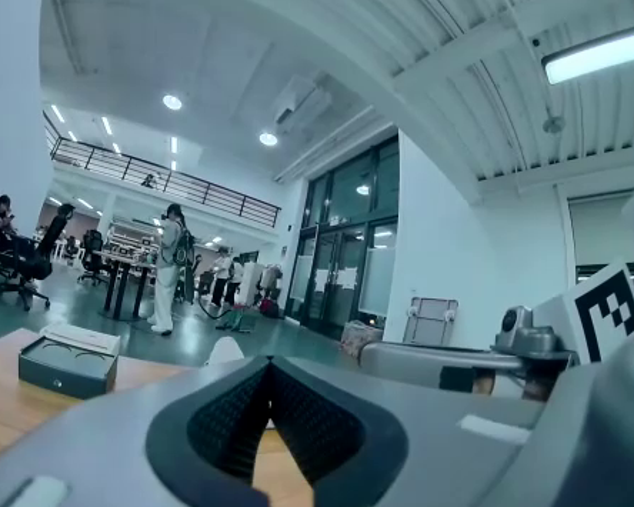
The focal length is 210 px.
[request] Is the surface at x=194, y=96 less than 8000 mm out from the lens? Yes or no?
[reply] yes
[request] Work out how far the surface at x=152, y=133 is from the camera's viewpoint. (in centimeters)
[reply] ~461.1 cm
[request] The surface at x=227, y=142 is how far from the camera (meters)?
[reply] ~5.656 m
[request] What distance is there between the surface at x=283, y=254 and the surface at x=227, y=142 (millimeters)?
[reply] ~3855 mm
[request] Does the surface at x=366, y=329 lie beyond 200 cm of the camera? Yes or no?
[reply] yes
